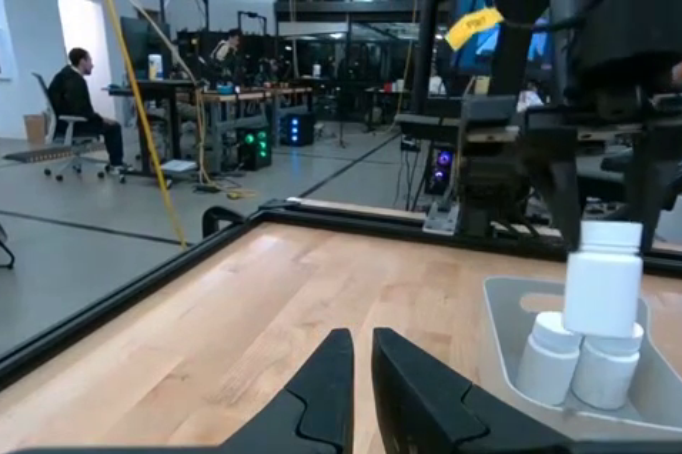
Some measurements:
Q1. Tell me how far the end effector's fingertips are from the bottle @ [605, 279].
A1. ~236 mm

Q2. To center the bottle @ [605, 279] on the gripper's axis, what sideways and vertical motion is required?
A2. right: 165 mm, then down: 49 mm

